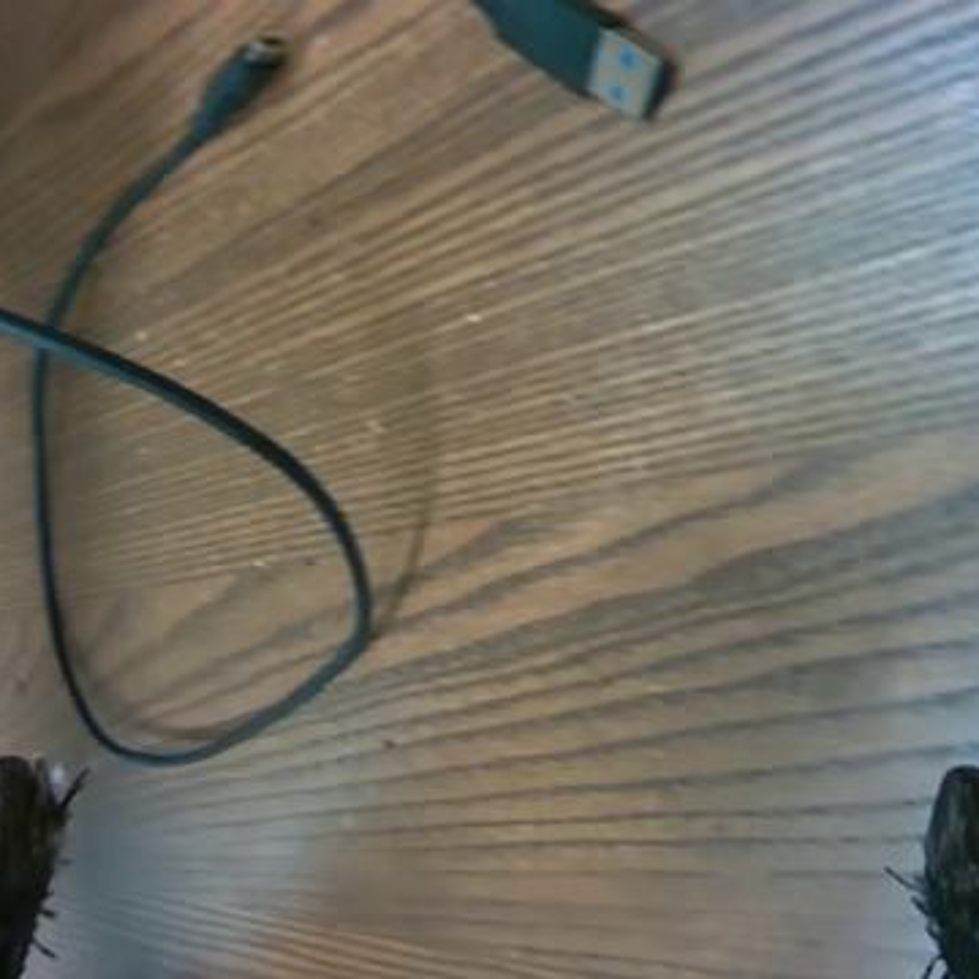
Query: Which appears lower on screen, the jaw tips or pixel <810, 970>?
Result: pixel <810, 970>
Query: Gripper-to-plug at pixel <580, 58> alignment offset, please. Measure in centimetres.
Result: right: 1.4, up: 7.6
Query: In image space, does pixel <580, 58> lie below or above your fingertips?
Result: above
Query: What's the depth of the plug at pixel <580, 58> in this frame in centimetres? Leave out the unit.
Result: 16.9
